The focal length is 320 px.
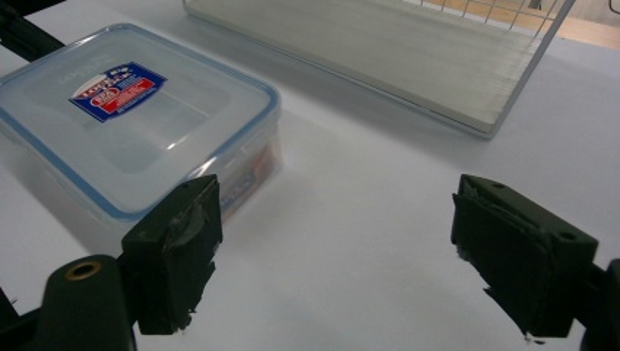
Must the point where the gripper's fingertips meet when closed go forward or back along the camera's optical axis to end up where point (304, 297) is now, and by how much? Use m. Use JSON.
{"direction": "forward", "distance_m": 0.082}

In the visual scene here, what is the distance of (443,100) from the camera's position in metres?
0.28

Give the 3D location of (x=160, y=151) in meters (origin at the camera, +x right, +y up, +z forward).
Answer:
(-0.084, 0.013, 0.178)

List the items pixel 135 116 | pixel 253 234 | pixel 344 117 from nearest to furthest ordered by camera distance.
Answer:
pixel 135 116 < pixel 253 234 < pixel 344 117

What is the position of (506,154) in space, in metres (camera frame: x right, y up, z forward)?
(0.158, 0.017, 0.253)

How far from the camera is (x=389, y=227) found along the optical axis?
22.0 centimetres

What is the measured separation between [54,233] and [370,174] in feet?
0.77

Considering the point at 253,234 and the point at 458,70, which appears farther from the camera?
the point at 458,70

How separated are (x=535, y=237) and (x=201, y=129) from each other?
6.66 inches

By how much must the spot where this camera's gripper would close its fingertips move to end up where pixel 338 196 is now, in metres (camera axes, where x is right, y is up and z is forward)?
(0.013, -0.009, 0.124)

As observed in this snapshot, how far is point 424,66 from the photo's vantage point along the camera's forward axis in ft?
1.00

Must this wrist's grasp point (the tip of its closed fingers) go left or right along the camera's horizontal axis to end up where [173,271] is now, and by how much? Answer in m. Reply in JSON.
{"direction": "left", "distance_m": 0.038}

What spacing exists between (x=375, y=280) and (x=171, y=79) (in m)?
0.19

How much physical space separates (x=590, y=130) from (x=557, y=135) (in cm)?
2.8

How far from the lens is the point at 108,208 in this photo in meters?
0.16

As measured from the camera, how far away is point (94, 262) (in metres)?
0.06

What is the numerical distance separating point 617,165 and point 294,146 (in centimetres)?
25.1

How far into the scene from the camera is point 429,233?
0.22 meters

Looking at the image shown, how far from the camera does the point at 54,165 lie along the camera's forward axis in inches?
6.95

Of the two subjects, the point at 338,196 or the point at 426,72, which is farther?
the point at 426,72

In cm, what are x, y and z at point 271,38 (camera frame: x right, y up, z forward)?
(-4.3, 15.2, 35.4)

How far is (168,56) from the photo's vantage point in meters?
0.23

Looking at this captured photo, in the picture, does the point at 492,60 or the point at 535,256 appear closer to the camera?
the point at 535,256

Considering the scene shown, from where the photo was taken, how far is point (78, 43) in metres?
0.24

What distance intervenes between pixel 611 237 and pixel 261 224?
0.23m

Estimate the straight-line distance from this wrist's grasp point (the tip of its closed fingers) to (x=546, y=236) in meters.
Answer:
0.06

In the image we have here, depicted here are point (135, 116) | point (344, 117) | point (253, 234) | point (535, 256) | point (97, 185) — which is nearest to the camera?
point (535, 256)
